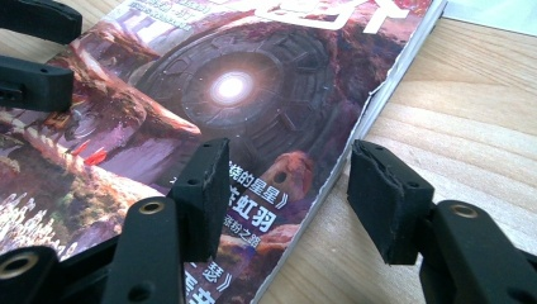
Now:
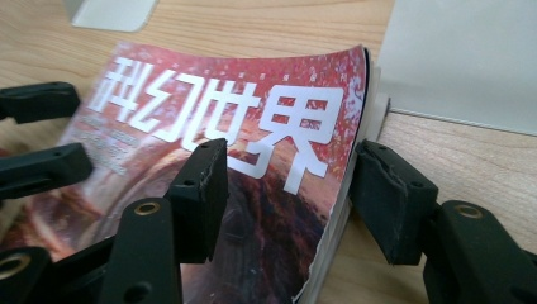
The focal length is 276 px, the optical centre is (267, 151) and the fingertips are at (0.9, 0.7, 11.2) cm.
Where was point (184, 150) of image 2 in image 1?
[258, 17]
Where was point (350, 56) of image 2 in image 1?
out of view
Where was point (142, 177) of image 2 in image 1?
[208, 33]
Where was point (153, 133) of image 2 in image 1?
[226, 4]
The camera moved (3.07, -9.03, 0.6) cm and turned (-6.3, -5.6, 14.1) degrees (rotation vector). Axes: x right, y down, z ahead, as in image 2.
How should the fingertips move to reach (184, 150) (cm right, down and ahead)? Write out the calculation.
Match in image 1: (258, 17)
Lens distortion: small
With the camera's turn undone = (258, 17) rotated by (6.3, 5.6, -14.1) degrees = (247, -18)
Parallax in y = -18 - 150 = -168 px
Pixels from centre = -18 - 151 = -169 px
Depth = (focal length * move down - pixels from centre * move ahead) / parallax = (276 * (-9.03) - (-169) * 0.6) / (-168) = (-2492.28 - (-101.4)) / (-168) = -2390.88 / (-168) = 14.2 cm
Right of the camera = (x - centre x) * depth / focal length = (184 - 267) * 14.2 / 276 = -4.3 cm
Down from the camera = (y - centre y) * depth / focal length = (150 - 151) * 14.2 / 276 = -0.1 cm
From the fingertips = (right, down, depth) - fingertips = (-4.3, -0.1, 14.2) - (0.9, 0.7, 11.2) = (-5.2, -0.8, 3.0) cm
Between the fingers? no
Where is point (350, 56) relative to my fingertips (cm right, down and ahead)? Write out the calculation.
Match in image 1: out of view, so can't triangulate
Depth by eye: about 10.6 cm
Right of the camera = (x - centre x) * depth / focal length = (350 - 267) * 10.6 / 276 = 3.2 cm
Down from the camera = (y - centre y) * depth / focal length = (56 - 151) * 10.6 / 276 = -3.6 cm
From the fingertips = (right, down, depth) - fingertips = (3.2, -3.6, 10.6) - (0.9, 0.7, 11.2) = (2.3, -4.3, -0.6) cm
Between the fingers? no
